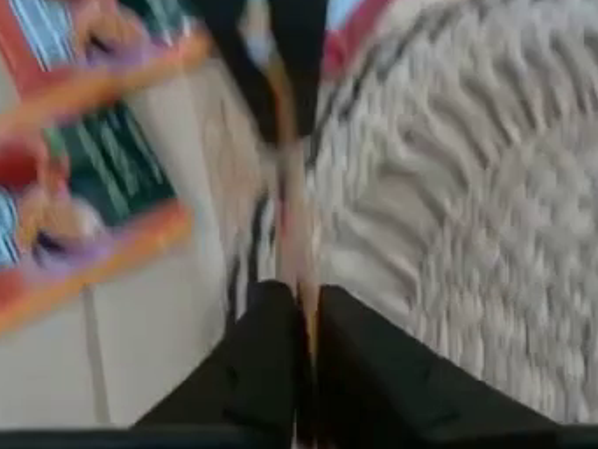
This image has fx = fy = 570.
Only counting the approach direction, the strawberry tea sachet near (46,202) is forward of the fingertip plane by eight centimetres.
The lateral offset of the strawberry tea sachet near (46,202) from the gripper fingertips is eight centimetres left.
